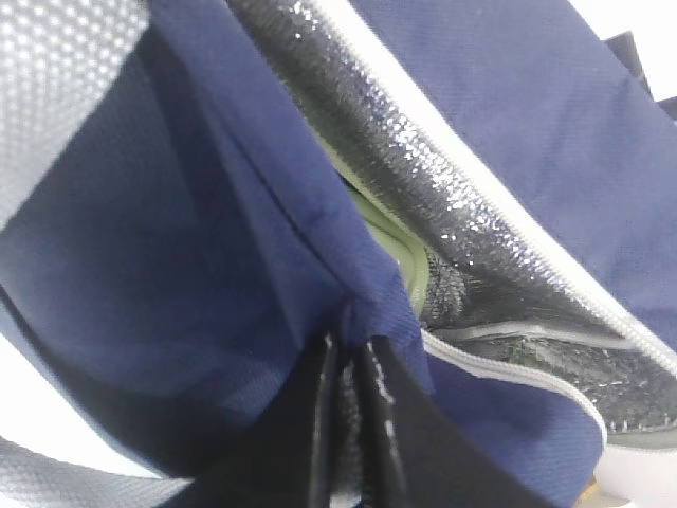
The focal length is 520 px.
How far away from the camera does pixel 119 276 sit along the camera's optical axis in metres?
0.128

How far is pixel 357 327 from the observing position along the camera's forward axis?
4.63 inches

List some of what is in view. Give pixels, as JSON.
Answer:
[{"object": "lunch box", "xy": [395, 245]}]

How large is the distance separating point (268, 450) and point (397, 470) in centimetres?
2.0

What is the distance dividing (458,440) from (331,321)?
0.150ft

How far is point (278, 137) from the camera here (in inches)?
4.23

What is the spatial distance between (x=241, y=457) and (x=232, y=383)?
0.216 ft

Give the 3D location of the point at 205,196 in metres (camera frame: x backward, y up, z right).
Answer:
(-0.122, 0.010, -0.031)

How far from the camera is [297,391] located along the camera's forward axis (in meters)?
0.099

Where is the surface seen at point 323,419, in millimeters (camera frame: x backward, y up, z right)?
(-93, -33, -3)

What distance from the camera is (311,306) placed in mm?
122

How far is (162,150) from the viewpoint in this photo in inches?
4.55

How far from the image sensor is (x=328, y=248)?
115 millimetres

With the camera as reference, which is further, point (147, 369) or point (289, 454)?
point (147, 369)

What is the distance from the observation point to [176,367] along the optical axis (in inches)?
5.57

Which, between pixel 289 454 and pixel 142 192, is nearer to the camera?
pixel 289 454

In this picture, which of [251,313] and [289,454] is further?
[251,313]
